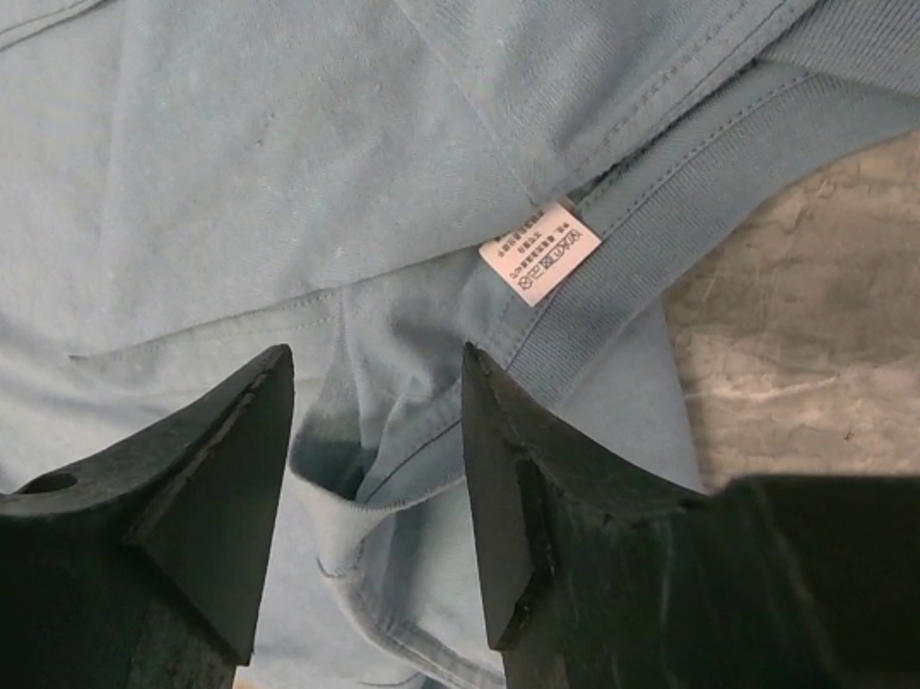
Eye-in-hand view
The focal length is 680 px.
Moving straight along its axis, the tool tip reaches the level of the label at column 539, row 250 after 0.038 m.
Compared with the jaws, the label at column 539, row 250 is off to the right.
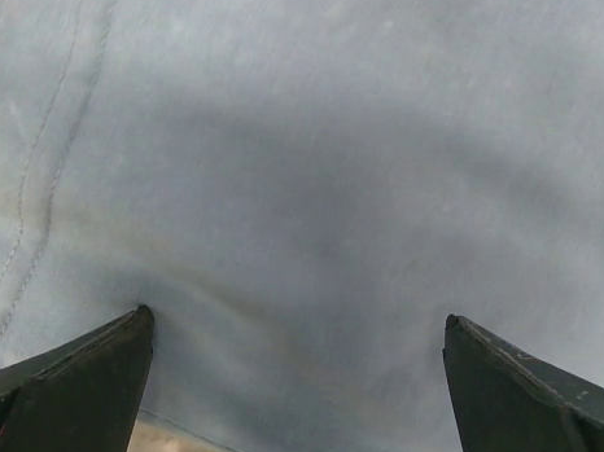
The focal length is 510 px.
Moving straight along its axis, the tool tip reaches the level of the cloth at column 358, row 144 after 0.036 m.
Compared with the jaws, the cloth at column 358, row 144 is off to the right.
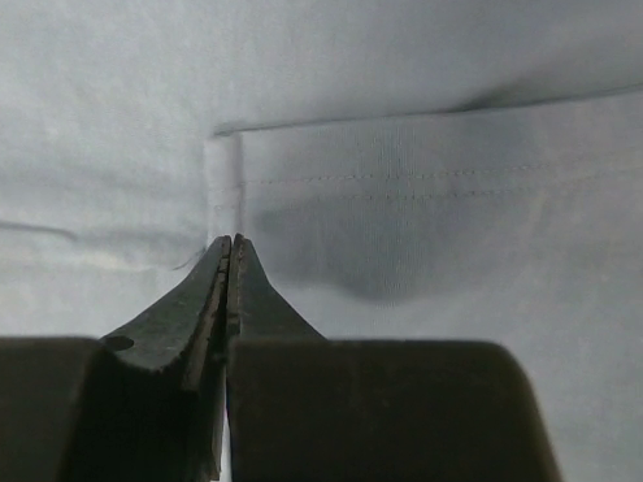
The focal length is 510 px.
Moving straight along its axis, the tool tip reaches the level of the stitched hem at column 229, row 164 after 0.029 m.
